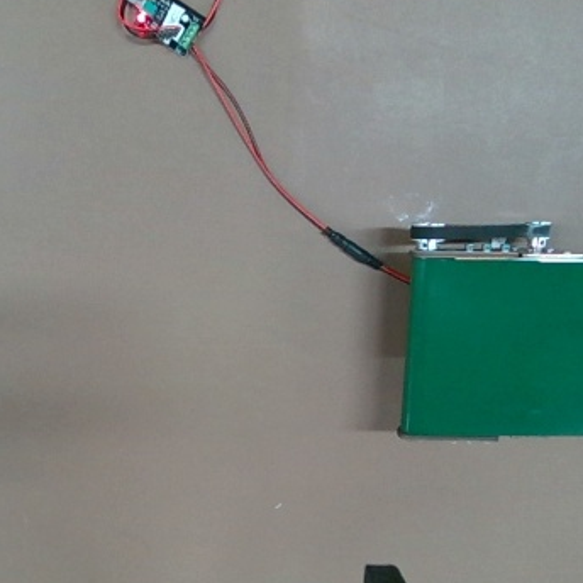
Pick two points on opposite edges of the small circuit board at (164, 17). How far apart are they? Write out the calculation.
True size ≈ 5.1 cm
Endpoints: (142, 3), (196, 38)
Apparent size = √((196 - 142)² + (38 - 3)²) = 64 px
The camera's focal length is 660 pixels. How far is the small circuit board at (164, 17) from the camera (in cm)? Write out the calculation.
Depth = focal length × true size / apparent size = 660 × 5.1 / 64 = 52.6 cm
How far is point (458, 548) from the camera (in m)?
0.65
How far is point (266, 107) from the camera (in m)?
0.56
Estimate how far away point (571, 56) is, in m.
0.54
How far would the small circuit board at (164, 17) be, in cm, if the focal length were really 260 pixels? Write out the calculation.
Depth = focal length × true size / apparent size = 260 × 5.1 / 64 = 20.7 cm
